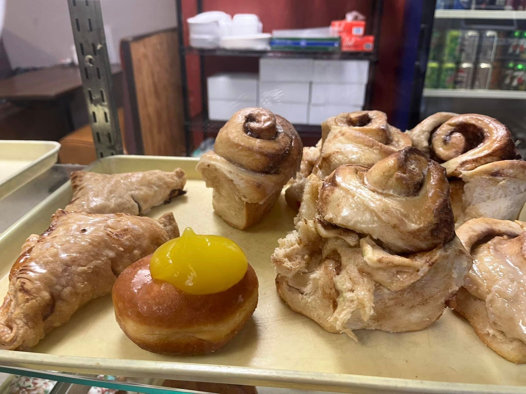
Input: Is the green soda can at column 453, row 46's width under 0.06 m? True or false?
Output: false
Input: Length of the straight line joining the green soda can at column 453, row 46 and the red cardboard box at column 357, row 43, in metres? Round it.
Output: 0.5
